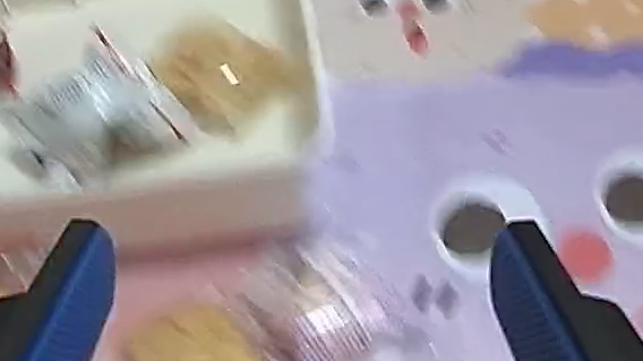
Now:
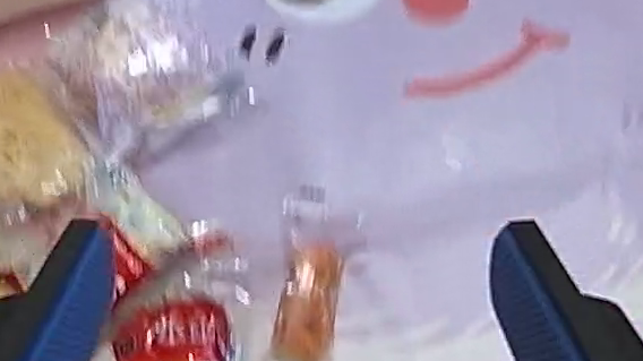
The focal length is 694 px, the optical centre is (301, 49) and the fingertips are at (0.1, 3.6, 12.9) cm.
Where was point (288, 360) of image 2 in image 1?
out of view
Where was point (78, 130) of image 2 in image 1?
out of view
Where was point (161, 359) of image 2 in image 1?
out of view
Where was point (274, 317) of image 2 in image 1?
out of view
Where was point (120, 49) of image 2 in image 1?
[316, 299]
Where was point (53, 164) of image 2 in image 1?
out of view
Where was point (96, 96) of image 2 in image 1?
[295, 343]
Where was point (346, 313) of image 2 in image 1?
out of view
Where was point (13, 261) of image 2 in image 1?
out of view
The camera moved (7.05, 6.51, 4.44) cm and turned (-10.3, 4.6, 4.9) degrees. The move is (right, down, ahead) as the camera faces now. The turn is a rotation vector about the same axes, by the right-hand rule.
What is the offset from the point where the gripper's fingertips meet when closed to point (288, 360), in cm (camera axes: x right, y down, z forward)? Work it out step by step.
In image 1: out of view, so can't triangulate
Estimated depth ≈ 24.9 cm
Right of the camera ≈ -0.5 cm
Down from the camera ≈ 12.0 cm
From the fingertips = (right, down, depth) − fingertips = (-0.5, 12.0, 24.9) − (0.1, 3.6, 12.9) = (-0.6, 8.4, 12.0) cm
Between the fingers? no
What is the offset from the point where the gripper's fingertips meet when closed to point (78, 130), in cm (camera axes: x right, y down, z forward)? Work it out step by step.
In image 1: out of view, so can't triangulate
Estimated depth ≈ 28.4 cm
Right of the camera ≈ -9.5 cm
Down from the camera ≈ 3.5 cm
From the fingertips = (right, down, depth) − fingertips = (-9.5, 3.5, 28.4) − (0.1, 3.6, 12.9) = (-9.6, -0.1, 15.5) cm
Between the fingers? no
